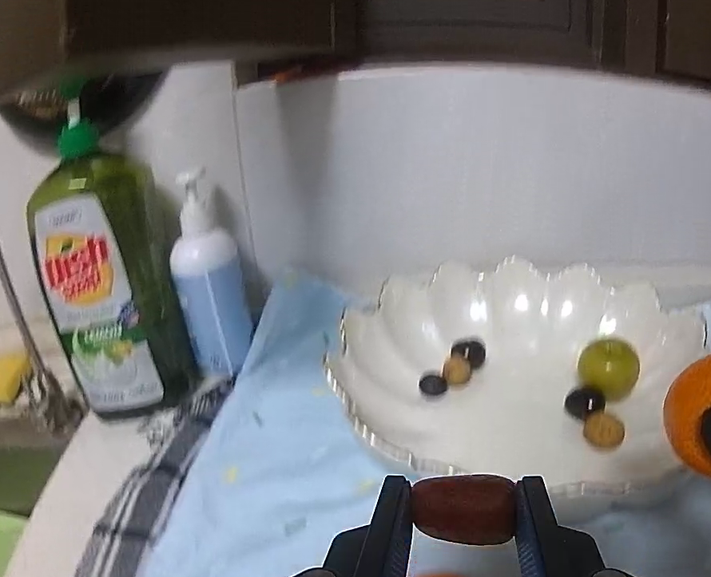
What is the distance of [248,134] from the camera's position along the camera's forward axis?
410mm

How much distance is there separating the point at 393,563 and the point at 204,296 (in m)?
0.338

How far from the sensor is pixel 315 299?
0.446m

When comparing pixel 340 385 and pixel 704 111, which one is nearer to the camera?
pixel 340 385

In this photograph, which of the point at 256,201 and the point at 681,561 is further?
the point at 256,201

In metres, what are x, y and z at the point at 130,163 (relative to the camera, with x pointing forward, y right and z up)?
(0.356, -0.183, 0.104)

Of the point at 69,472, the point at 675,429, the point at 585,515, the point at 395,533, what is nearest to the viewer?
the point at 395,533

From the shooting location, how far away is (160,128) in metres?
0.407

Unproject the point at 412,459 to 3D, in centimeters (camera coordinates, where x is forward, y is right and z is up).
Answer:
(23.1, 2.7, -8.4)

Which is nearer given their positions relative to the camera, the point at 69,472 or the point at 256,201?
the point at 69,472

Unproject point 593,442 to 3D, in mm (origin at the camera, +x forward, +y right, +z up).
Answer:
(281, 153, -99)

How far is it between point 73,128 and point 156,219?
0.107 metres

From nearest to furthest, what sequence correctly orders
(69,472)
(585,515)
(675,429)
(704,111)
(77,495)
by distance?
1. (675,429)
2. (585,515)
3. (77,495)
4. (69,472)
5. (704,111)

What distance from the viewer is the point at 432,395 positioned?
14.20 inches

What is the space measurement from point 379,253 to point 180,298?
183 mm

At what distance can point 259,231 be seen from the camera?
0.448 meters

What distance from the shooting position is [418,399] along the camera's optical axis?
0.360 m

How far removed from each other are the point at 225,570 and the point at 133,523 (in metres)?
0.083

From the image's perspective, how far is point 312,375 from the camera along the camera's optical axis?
1.364 feet

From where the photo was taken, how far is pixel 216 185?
0.429 meters

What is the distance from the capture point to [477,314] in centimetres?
42.3

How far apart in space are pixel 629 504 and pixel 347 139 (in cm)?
35.3

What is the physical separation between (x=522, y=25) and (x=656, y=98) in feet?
0.623
